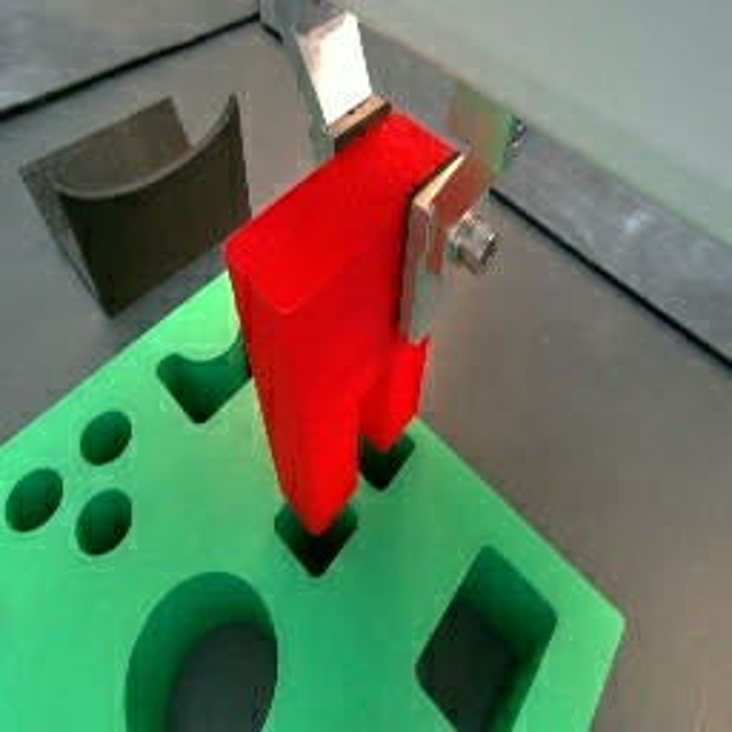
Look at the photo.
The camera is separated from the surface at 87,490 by 18.6cm.
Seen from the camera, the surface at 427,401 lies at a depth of 27.9cm.
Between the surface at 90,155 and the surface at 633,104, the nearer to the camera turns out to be the surface at 633,104.
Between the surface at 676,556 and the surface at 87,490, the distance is 29.4cm.
